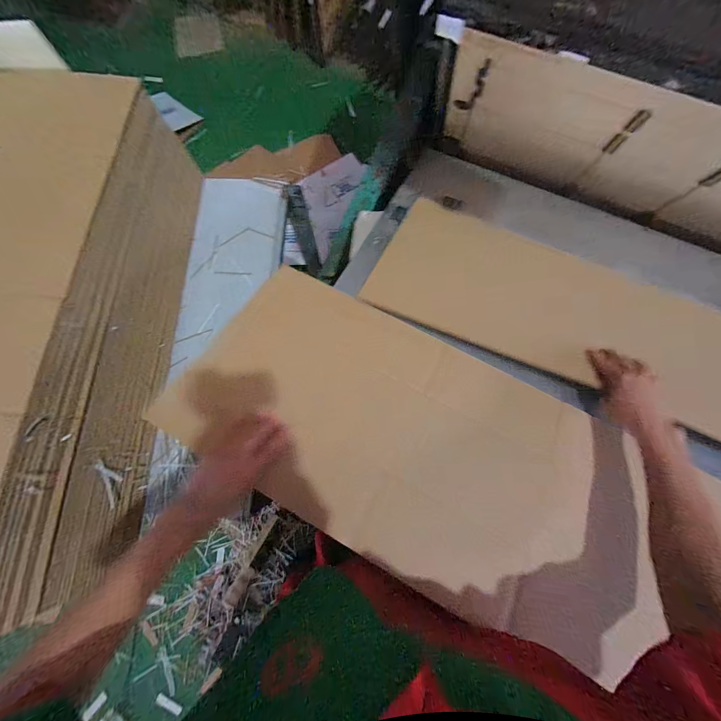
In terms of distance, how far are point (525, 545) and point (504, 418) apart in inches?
7.53

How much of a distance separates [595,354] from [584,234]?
0.604 m

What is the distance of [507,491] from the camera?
19.93 inches

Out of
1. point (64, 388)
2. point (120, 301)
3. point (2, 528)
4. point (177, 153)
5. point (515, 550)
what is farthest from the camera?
point (177, 153)

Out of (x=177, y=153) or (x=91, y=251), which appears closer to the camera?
(x=91, y=251)

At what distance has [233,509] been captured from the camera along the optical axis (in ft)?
1.367

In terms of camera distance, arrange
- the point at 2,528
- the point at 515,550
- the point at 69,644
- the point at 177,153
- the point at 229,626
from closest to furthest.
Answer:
the point at 69,644 < the point at 229,626 < the point at 515,550 < the point at 2,528 < the point at 177,153

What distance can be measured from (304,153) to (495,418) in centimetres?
233.6

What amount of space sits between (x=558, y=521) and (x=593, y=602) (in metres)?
0.097

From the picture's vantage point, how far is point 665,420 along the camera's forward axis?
46.4 cm

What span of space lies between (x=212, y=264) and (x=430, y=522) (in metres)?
0.905

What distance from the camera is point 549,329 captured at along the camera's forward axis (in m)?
0.581

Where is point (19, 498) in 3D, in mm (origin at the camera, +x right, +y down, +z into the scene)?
(-601, 244, 548)

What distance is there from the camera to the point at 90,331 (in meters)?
0.662

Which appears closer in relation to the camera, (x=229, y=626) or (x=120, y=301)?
(x=229, y=626)

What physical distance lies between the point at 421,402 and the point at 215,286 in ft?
2.390

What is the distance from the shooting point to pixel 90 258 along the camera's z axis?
654 millimetres

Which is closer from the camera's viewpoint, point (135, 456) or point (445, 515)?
point (445, 515)

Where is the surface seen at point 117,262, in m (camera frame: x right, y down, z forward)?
(-0.563, -0.227, 0.719)

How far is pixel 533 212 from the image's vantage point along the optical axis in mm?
983

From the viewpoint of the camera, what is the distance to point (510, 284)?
2.053 ft

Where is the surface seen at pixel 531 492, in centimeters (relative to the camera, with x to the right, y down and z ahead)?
(27.3, 21.2, 49.7)

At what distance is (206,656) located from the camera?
303mm
